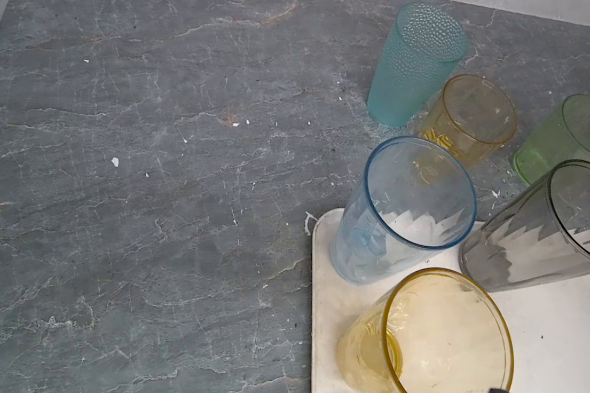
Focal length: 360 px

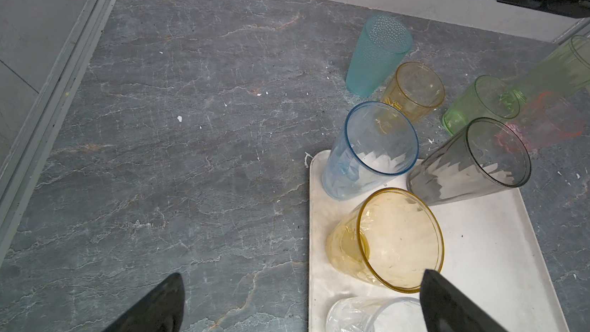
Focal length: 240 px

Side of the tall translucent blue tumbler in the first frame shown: right.
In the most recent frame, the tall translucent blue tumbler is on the right.
